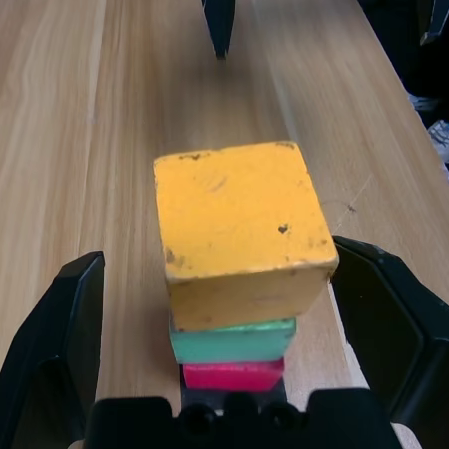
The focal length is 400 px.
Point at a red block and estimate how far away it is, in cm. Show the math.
Location: (249, 375)
Endpoints: (185, 380), (282, 374)
Size in pixels = √((282 - 185)² + (380 - 374)²) = 97 px
True size ≈ 4.1 cm
Distance from the camera = focal length × true size / size in pixels = 400 × 4.1 / 97 = 16.9 cm
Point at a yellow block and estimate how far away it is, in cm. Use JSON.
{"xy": [251, 254], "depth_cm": 9.4}
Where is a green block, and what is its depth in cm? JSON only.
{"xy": [256, 342], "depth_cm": 13.0}
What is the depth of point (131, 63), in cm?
32.4
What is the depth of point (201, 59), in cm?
31.9
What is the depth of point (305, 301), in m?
0.108
